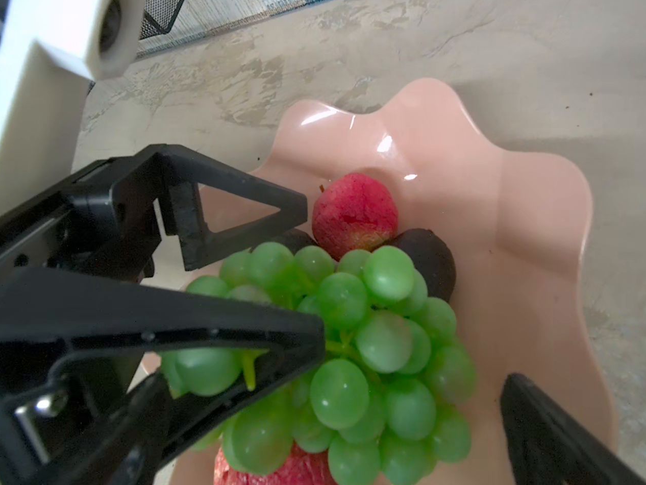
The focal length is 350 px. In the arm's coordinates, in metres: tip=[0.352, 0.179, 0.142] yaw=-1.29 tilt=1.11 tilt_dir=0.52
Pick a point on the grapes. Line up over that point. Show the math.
Grapes: at (383, 342)
Spot straight below the gripper: (356, 405)
Offset right in the image: about 0.008 m
Offset up in the image: about 0.018 m
Image right, in the arm's axes = (cos(yaw), sin(yaw)) = (cos(-1.29), sin(-1.29)) = (0.277, -0.961)
Image up, in the arm's axes = (-sin(yaw), cos(yaw)) = (0.961, 0.277)
Move = offset right * image right + offset up * image up = 0.008 * (0.277, -0.961) + 0.018 * (0.961, 0.277) = (0.020, -0.003) m
Goal = tip + move = (0.352, 0.179) + (0.020, -0.003) = (0.372, 0.176) m
Length of the move = sqrt(0.020^2 + (-0.003)^2) = 0.02022 m
Lined up to begin with (within 0.02 m)? 0.02022 >= 0.02, so no
